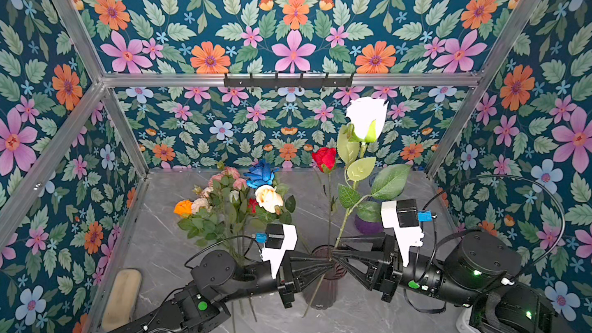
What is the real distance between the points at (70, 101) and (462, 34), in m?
1.116
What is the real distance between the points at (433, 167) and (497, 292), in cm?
94.3
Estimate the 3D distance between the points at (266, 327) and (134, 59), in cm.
87.6
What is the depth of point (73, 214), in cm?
85.8
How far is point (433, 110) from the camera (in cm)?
105.0
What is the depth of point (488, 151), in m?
0.950
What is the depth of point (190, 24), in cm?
82.7
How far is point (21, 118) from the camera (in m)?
0.676
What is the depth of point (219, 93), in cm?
100.4
